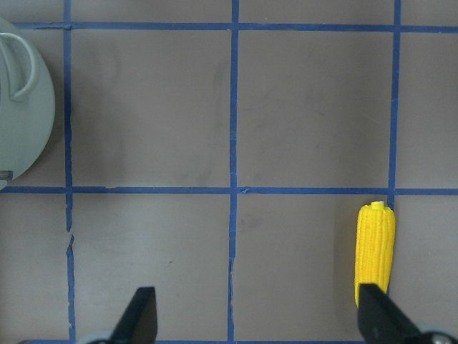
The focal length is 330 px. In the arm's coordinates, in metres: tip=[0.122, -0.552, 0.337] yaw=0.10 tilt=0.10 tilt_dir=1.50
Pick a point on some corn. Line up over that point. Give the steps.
Corn: at (376, 218)
Spot straight below the gripper: (237, 210)
Offset right in the image: about 0.191 m
Offset up in the image: about -0.009 m
Image right, in the arm's axes = (cos(yaw), sin(yaw)) = (cos(0.10), sin(0.10)) = (0.995, 0.100)
Image up, in the arm's axes = (-sin(yaw), cos(yaw)) = (-0.100, 0.995)
Move = offset right * image right + offset up * image up = 0.191 * (0.995, 0.100) + (-0.009) * (-0.100, 0.995) = (0.191, 0.010) m
New position = tip + move = (0.122, -0.552) + (0.191, 0.010) = (0.313, -0.542) m
Length of the move = sqrt(0.191^2 + 0.010^2) = 0.191 m
Lined up before the move (within 0.02 m)? 0.191 >= 0.02, so no
